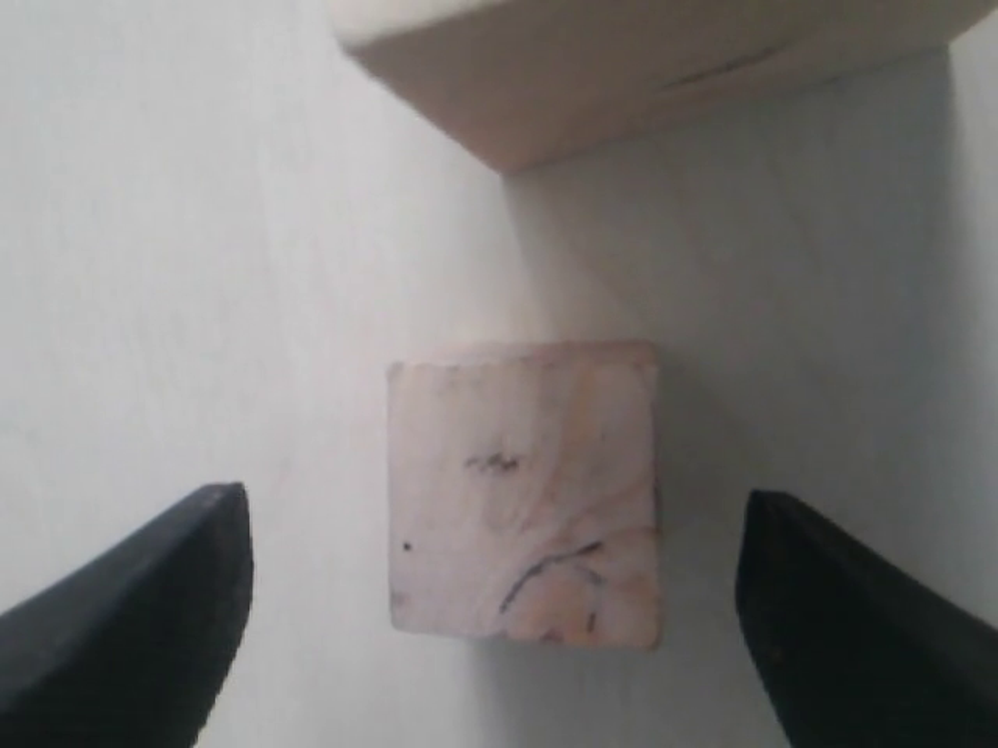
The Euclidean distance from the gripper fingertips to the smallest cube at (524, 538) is 1.1 cm.
